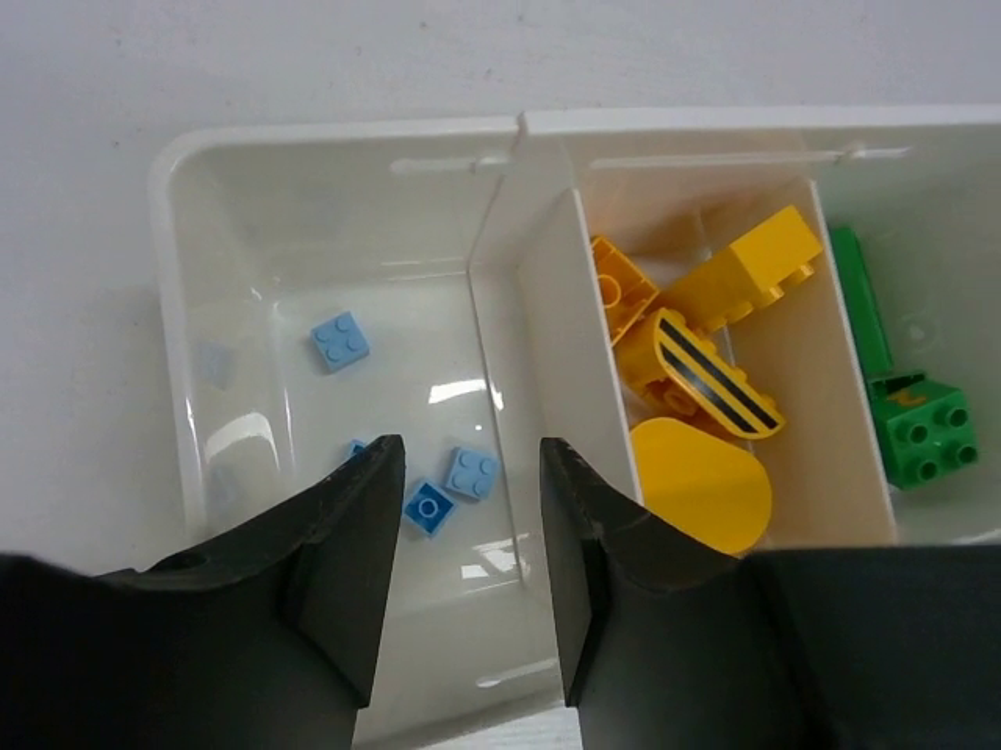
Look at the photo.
**Two claims: the small pale blue brick at [341, 344] is to the left of the green brick at [926, 436], or the small pale blue brick at [341, 344] is to the right of the green brick at [926, 436], from the camera's view. Which direction appears in the true claim: left or right?
A. left
B. right**
A. left

**Would you need to subtract from the small pale blue brick at [341, 344]'s x-coordinate to reach the centre's x?
A. yes
B. no**
B. no

